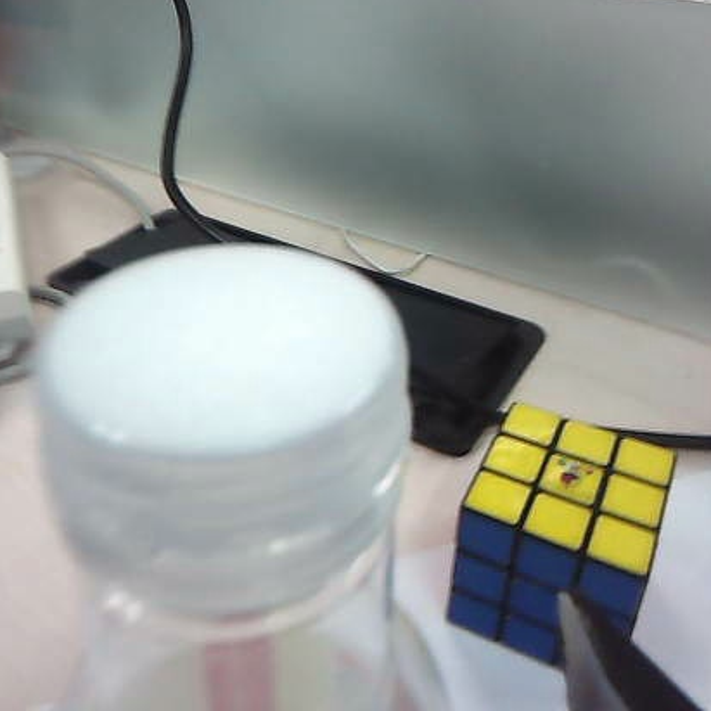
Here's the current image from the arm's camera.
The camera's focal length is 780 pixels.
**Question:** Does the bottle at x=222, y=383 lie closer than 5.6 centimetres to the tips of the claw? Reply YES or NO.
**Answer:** YES

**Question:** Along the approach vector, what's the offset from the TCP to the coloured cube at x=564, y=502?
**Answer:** Approximately 115 millimetres

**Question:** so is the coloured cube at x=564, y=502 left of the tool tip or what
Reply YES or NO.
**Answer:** NO

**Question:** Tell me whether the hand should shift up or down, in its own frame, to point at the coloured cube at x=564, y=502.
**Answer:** Down

